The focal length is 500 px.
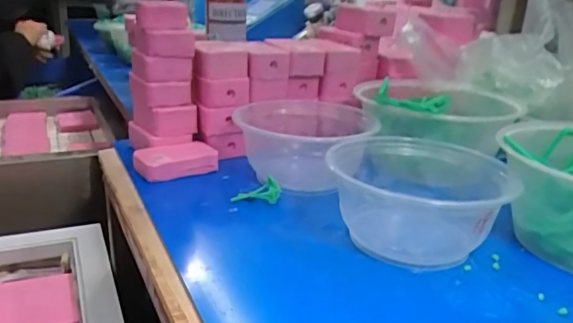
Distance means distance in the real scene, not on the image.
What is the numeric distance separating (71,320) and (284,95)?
0.334 m

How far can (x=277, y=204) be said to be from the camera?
1.395 feet

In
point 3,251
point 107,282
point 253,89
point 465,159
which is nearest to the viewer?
point 465,159

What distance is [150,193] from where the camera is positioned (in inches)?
17.26

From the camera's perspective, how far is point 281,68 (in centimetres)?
52.5

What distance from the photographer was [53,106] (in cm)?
106.9

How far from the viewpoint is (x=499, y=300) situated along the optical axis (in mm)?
316

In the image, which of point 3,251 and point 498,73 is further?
point 3,251

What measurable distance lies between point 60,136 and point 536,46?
0.814m

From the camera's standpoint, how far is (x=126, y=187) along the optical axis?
0.446m

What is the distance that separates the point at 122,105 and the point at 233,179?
1.278 feet

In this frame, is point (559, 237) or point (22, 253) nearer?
point (559, 237)

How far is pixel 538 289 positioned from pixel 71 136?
2.865ft

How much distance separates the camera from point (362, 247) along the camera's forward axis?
36.3cm

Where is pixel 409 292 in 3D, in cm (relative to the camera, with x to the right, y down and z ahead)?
(7.8, 8.3, 31.9)

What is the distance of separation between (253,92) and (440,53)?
24.0 centimetres

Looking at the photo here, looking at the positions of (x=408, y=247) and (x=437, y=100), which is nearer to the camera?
(x=408, y=247)

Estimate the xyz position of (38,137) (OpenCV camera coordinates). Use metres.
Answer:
(-0.486, -0.047, 0.984)

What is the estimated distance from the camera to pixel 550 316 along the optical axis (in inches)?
11.89

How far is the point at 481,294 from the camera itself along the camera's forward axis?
320mm

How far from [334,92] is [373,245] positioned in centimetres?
26.2

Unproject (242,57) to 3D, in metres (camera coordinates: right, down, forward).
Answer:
(-0.044, -0.102, 0.497)

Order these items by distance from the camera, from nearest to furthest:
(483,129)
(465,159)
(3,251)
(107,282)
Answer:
(465,159) → (483,129) → (107,282) → (3,251)
